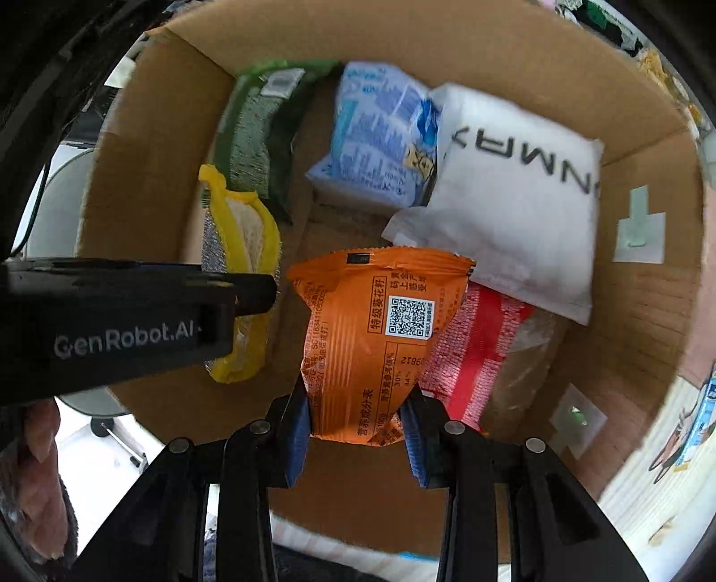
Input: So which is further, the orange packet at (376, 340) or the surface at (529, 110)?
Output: surface at (529, 110)
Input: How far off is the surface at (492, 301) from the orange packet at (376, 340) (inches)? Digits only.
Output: 3.2
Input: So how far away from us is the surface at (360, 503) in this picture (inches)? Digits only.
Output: 4.4
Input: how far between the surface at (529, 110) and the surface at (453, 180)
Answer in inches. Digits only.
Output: 3.7
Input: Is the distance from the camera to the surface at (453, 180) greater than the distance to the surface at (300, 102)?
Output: No
